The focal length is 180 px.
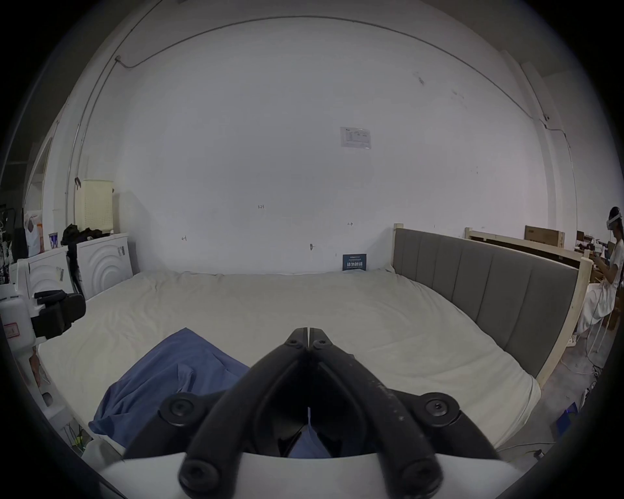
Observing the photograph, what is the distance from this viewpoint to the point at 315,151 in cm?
115.3

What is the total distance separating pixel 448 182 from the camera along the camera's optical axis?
1.238 meters

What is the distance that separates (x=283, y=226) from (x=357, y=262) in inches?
22.94

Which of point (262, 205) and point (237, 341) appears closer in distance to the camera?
point (237, 341)

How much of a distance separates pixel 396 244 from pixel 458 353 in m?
0.870

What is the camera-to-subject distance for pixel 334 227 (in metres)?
1.254

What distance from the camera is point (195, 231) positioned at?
1191 mm

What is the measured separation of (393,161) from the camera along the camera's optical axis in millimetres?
1191

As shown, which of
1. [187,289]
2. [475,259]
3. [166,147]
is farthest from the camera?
[166,147]

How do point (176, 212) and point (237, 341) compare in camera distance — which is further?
point (176, 212)

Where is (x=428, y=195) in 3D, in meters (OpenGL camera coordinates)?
(0.935, 0.439, -1.250)

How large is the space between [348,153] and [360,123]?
280mm

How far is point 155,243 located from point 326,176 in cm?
147.9

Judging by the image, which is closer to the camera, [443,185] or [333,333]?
[333,333]

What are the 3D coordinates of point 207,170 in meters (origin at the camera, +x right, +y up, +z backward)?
(-0.761, 0.578, -1.124)

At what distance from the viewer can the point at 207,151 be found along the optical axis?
43.18 inches

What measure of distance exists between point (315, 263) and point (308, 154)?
2.498ft

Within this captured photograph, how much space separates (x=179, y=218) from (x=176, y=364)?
3.855ft

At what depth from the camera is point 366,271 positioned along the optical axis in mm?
1213

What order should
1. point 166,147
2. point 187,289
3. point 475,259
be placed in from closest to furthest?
point 475,259 < point 187,289 < point 166,147

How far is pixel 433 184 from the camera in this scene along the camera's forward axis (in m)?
1.235

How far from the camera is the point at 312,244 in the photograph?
49.74 inches

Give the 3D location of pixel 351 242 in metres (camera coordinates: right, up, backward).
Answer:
(0.276, 0.053, -1.279)
